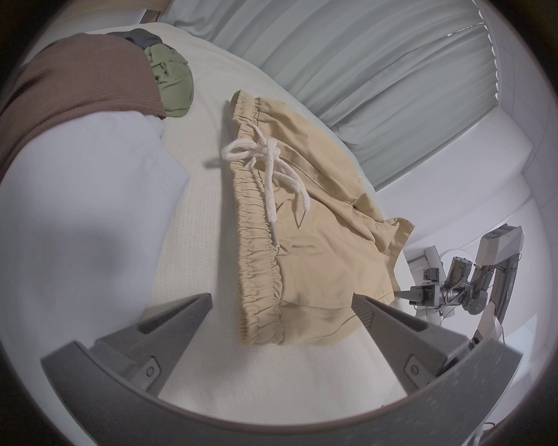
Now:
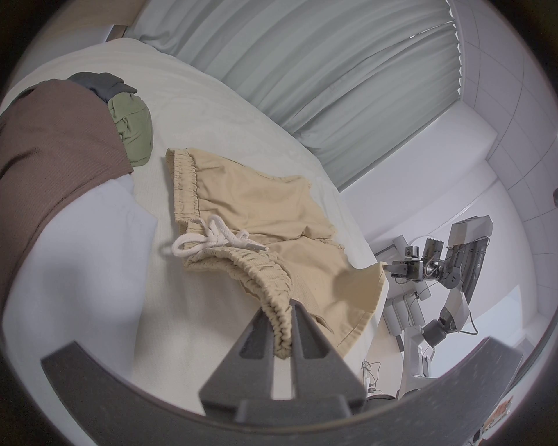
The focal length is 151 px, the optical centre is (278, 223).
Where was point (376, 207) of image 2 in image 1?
[410, 212]
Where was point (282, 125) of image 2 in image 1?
[320, 117]
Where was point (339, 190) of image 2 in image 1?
[375, 189]
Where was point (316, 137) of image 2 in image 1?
[355, 132]
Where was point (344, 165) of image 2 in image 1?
[381, 164]
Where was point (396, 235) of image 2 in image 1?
[428, 245]
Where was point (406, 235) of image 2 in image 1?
[438, 246]
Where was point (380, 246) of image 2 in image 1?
[411, 255]
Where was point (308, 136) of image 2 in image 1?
[346, 131]
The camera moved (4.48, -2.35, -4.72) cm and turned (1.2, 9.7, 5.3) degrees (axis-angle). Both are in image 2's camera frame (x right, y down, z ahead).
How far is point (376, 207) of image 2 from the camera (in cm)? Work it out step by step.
Same point in image 1: (410, 212)
Lens distortion: too large to triangulate
Depth by eye ≈ 189.6 cm
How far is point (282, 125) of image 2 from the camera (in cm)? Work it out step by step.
Same point in image 1: (320, 117)
Lens distortion: too large to triangulate
Depth by eye ≈ 116.9 cm
